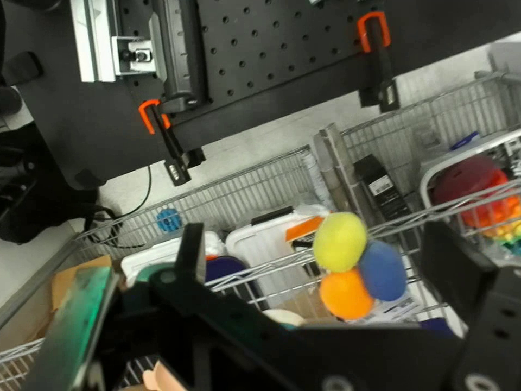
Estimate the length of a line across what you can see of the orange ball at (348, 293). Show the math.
True size ≈ 6.3 cm
Edges: (325, 306), (364, 285)
Apparent size = sqrt((364 - 325)^2 + (306 - 285)^2) = 44 px
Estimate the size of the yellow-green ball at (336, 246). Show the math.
True size ≈ 8.3 cm
Edges: (327, 269), (352, 213)
Apparent size = sqrt((352 - 327)^2 + (269 - 213)^2) = 61 px
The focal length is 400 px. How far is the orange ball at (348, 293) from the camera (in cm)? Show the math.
Depth = focal length * true size / apparent size = 400 * 6.3 / 44 = 57.3 cm
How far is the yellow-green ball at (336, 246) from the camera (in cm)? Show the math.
Depth = focal length * true size / apparent size = 400 * 8.3 / 61 = 54.4 cm
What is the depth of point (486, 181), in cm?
87.7
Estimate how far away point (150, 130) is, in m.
0.490
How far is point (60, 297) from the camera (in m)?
1.142
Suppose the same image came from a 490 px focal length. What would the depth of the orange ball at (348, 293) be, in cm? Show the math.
Depth = focal length * true size / apparent size = 490 * 6.3 / 44 = 70.2 cm
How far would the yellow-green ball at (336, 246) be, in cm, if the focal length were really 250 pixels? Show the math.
Depth = focal length * true size / apparent size = 250 * 8.3 / 61 = 34.0 cm
